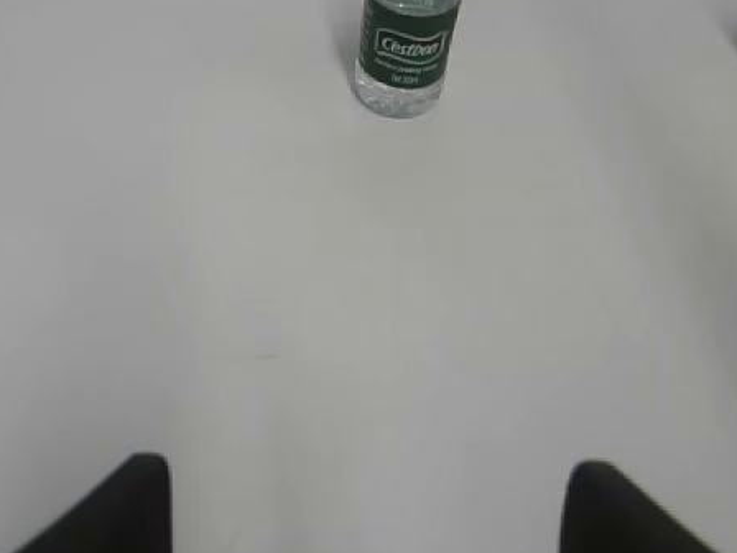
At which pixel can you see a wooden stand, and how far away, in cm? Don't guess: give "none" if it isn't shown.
none

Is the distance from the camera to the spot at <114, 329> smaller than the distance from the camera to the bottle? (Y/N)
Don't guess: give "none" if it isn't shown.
Y.

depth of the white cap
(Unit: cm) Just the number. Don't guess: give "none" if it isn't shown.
none

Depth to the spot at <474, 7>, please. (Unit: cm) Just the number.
60.5

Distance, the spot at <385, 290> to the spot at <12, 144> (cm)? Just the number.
23.8

